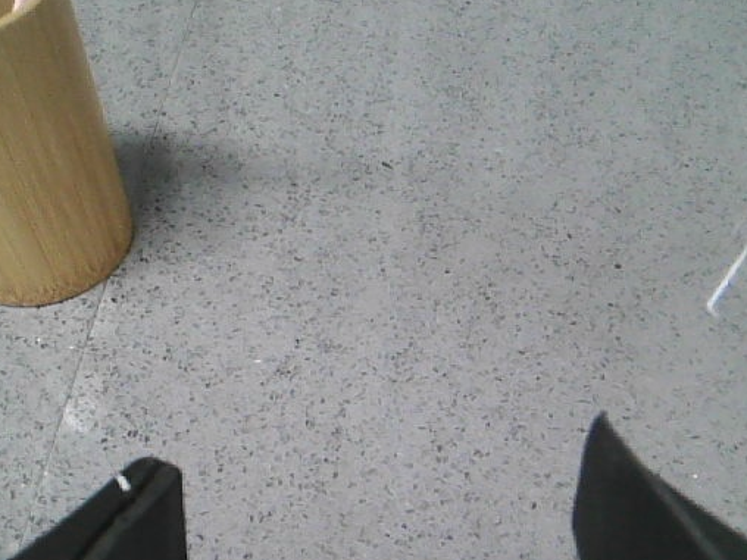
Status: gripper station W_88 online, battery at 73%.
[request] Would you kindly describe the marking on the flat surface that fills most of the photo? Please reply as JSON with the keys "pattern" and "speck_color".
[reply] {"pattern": "speckled", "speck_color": "dark"}
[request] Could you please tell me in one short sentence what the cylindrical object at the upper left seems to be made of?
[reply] It seems to be made of bamboo or wood.
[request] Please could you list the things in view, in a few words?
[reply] Tan cylinder, thin white item, dark gripper tips, grey surface
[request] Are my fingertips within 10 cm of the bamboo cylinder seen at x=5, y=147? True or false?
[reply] False.
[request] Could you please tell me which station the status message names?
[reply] Station W_88
